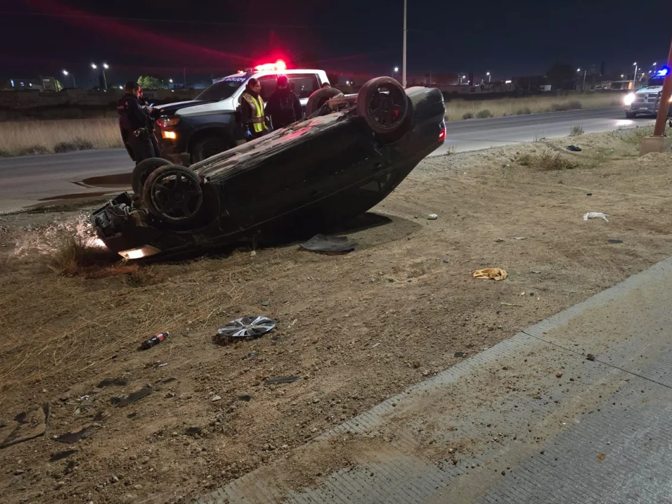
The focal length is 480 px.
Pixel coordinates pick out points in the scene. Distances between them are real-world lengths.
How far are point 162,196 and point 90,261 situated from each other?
46.4 inches

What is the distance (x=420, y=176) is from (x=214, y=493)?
8.56m

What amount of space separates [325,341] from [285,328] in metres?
0.41

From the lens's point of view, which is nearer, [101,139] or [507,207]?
[507,207]

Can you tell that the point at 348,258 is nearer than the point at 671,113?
Yes

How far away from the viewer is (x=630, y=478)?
7.32ft

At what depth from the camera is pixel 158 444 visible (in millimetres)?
2541

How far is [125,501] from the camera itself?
7.17ft

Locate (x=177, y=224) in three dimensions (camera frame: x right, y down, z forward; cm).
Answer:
(-165, -28, 506)

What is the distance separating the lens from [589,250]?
5.23 m

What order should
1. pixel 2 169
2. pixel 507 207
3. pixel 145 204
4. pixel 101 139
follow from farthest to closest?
1. pixel 101 139
2. pixel 2 169
3. pixel 507 207
4. pixel 145 204

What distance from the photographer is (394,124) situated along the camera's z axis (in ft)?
19.5

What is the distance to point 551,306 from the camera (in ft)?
13.0

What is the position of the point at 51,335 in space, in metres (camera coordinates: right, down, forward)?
(-2.22, 0.65, 3.79)

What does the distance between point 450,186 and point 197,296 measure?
246 inches

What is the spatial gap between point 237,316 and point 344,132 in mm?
2776

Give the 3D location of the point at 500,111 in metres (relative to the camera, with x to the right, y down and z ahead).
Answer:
(11.60, -9.86, 33.94)

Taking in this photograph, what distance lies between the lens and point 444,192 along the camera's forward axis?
8823 mm

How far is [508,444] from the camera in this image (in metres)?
2.47

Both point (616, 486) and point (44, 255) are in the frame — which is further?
point (44, 255)

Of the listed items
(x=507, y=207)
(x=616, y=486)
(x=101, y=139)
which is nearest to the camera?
(x=616, y=486)

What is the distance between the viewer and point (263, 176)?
534 centimetres

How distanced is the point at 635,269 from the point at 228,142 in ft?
25.6
